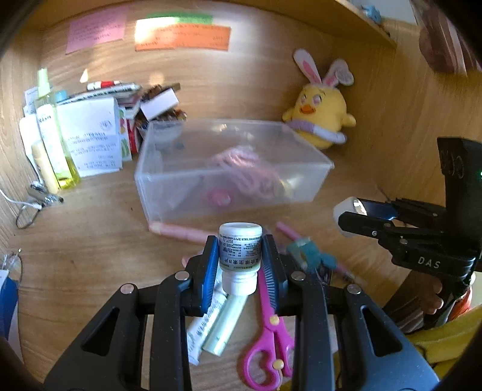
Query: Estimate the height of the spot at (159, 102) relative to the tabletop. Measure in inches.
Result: Approximately 3.9 inches
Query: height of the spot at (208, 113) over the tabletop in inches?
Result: Approximately 1.8 inches
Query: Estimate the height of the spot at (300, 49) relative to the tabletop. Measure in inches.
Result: Approximately 10.1 inches
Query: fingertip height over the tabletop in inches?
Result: Approximately 2.7 inches
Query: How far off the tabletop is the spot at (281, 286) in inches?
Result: Approximately 4.2 inches
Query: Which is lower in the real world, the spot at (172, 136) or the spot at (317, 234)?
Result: The spot at (317, 234)
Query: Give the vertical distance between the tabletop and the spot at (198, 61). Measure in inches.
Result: Approximately 7.0 inches
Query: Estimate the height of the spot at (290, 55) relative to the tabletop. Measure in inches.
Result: Approximately 9.2 inches
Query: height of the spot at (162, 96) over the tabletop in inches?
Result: Approximately 4.3 inches
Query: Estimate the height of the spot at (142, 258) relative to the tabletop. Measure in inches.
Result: Approximately 0.0 inches
